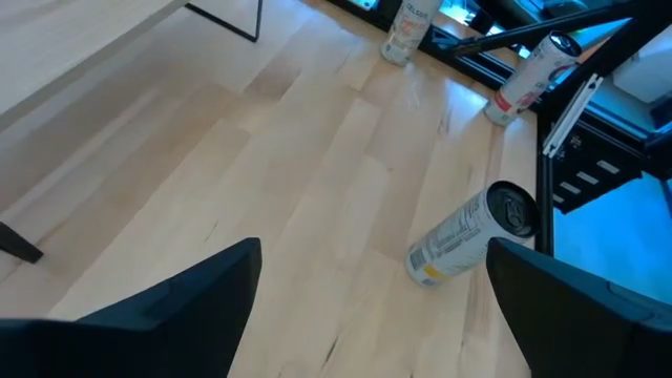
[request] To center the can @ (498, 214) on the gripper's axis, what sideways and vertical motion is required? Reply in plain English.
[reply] It's 12.2 cm right and 5.8 cm down in the gripper's frame.
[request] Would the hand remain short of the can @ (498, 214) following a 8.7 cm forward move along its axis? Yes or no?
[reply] yes
